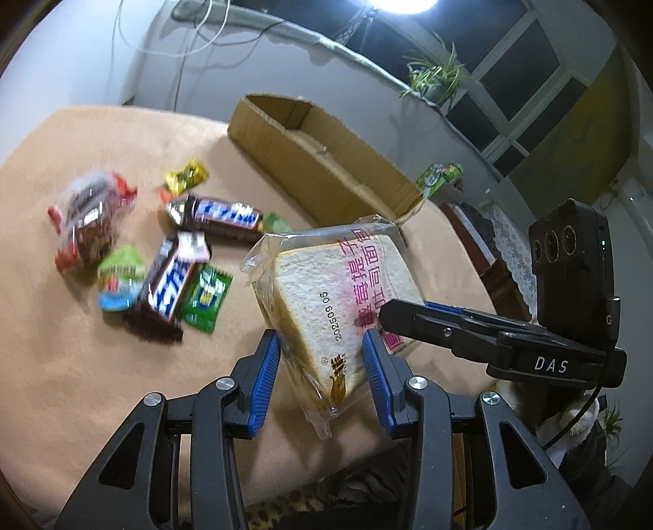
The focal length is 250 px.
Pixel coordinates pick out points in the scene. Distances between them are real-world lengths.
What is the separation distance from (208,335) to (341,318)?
9.4 cm

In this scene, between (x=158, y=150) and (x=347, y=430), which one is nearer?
(x=347, y=430)

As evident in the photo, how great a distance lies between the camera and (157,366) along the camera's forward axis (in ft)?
0.398

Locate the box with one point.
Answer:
[327,163]

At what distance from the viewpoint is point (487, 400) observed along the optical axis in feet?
0.198

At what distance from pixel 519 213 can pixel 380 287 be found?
4.967 feet

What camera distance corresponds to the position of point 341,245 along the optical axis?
0.131 m

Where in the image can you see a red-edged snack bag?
[88, 220]

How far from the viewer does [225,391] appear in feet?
0.229

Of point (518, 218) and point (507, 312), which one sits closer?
point (518, 218)

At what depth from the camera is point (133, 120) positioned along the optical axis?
21.6 centimetres

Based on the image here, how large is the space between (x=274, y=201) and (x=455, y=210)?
2.945ft

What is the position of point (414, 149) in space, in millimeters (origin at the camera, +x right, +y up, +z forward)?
(355, 469, 837)

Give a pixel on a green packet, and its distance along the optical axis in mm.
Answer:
(439, 177), 879 mm

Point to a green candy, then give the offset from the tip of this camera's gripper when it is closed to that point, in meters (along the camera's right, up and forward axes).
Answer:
(206, 296), offset (-0.079, 0.018, 0.028)

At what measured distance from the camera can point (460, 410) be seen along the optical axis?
6.3 cm

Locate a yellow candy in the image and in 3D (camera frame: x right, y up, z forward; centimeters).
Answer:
(186, 177), at (-13.2, 9.0, 20.6)

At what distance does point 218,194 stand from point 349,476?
1.550ft

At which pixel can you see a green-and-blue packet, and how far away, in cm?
(121, 277), 12.0 cm

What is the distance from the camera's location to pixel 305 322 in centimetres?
10.7

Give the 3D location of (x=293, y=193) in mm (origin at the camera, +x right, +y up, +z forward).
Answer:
(-33, 88, 276)

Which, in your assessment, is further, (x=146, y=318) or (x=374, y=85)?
(x=374, y=85)

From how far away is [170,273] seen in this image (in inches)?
5.48
